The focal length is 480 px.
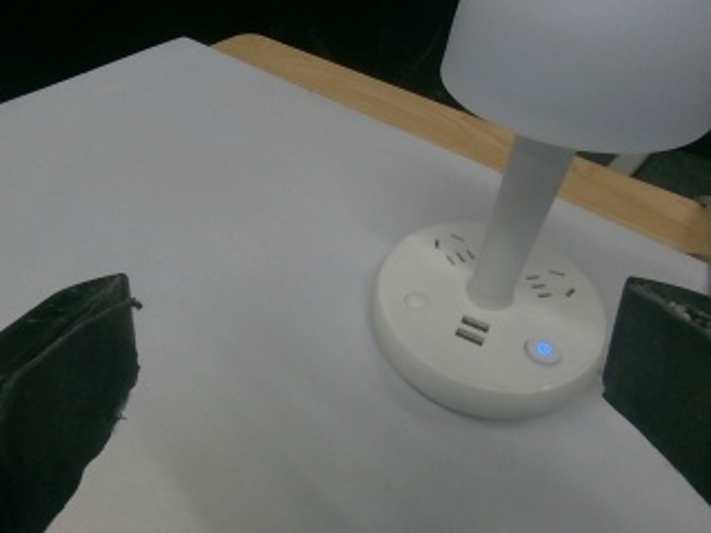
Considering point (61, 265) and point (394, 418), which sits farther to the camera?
point (61, 265)

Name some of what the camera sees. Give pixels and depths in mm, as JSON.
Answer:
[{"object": "small blue button", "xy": [545, 347], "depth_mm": 229}]

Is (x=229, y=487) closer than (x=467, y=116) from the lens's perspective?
Yes

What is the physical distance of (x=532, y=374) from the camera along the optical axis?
222 millimetres

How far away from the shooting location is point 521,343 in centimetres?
23.2

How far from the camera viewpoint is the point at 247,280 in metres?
0.289

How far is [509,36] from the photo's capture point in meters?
0.143

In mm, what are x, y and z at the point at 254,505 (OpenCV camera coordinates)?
(-43, 102, 202)

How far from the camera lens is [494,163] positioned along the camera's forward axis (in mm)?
424

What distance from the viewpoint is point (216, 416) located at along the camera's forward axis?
22.8 centimetres

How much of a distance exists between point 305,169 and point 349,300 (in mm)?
132

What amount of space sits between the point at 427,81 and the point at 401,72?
8.3cm

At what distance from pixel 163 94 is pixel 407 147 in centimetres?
23.5

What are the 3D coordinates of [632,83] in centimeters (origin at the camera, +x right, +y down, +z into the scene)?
(7.4, -5.0, 13.6)

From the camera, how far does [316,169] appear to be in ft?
1.213

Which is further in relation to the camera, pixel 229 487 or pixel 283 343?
pixel 283 343

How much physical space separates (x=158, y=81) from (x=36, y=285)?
0.265 m

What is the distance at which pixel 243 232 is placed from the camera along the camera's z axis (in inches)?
12.53
